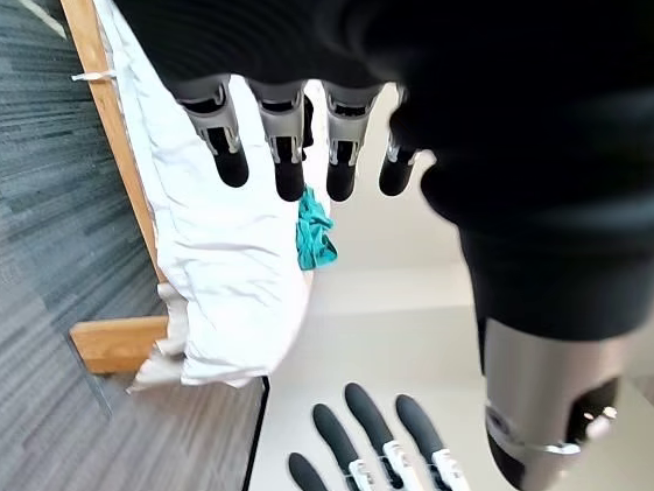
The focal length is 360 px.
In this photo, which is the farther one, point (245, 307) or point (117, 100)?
point (245, 307)

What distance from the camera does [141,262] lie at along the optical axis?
1.224 metres

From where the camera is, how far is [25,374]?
76.6cm

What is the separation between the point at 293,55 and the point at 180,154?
2.314 feet

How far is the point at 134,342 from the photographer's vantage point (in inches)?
35.39

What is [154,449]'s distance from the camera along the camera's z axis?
45.21 inches

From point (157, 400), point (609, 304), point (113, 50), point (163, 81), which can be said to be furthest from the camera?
point (157, 400)

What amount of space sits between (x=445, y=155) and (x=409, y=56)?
0.019 metres

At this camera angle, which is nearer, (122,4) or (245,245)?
(122,4)

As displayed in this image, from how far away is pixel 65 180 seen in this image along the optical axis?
0.961 meters

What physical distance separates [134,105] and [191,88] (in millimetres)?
705

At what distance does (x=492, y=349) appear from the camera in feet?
0.322

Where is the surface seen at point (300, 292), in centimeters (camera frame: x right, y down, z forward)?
(-6.5, 11.4, 88.2)

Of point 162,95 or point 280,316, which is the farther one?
point 280,316

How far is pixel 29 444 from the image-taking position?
0.744 meters

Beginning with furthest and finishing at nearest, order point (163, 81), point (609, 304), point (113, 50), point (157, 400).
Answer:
point (157, 400) → point (113, 50) → point (163, 81) → point (609, 304)

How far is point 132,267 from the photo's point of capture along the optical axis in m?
1.177

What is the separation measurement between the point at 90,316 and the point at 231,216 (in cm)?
52.5

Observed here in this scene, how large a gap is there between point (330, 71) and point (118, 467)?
4.041 ft

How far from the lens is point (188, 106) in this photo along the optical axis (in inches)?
4.96

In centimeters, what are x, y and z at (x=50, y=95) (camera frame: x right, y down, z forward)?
(-67.7, -36.8, 95.8)

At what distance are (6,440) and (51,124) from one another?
71.4 centimetres

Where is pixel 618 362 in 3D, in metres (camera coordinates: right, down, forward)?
(0.072, 0.029, 0.085)
